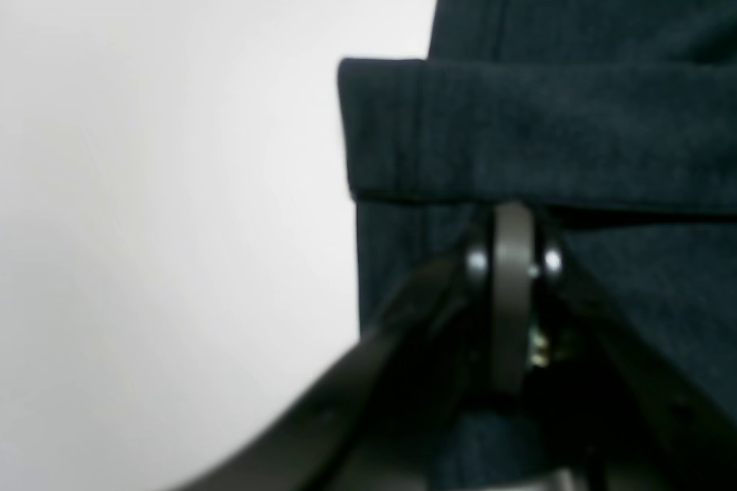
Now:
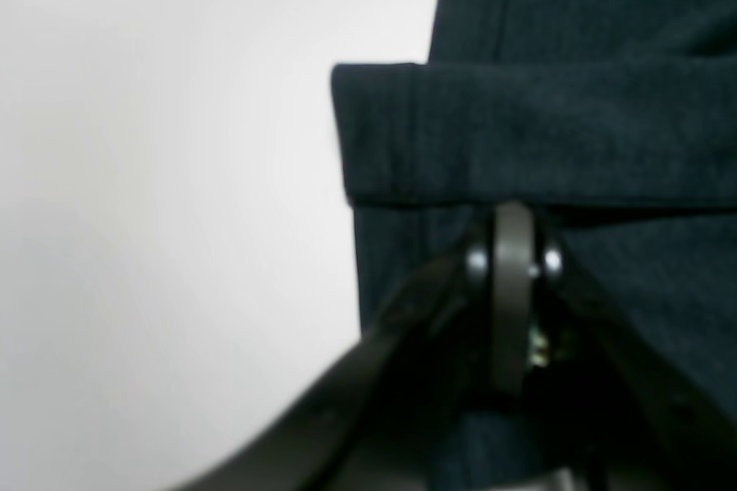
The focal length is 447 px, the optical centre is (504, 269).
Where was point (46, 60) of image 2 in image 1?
[14, 76]
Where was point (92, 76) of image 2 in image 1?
[60, 93]
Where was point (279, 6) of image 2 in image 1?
[247, 22]
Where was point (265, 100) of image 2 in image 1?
[232, 117]
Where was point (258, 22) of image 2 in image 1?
[225, 39]
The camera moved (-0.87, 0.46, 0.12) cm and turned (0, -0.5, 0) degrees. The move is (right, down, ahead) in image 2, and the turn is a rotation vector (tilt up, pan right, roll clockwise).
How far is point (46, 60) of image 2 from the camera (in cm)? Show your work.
In image 1: (14, 76)
Lens distortion: too large to triangulate
Estimated depth ≈ 13.1 cm
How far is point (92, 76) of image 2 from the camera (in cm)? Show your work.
In image 1: (60, 93)
Lens distortion: too large to triangulate
Estimated depth ≈ 13.0 cm
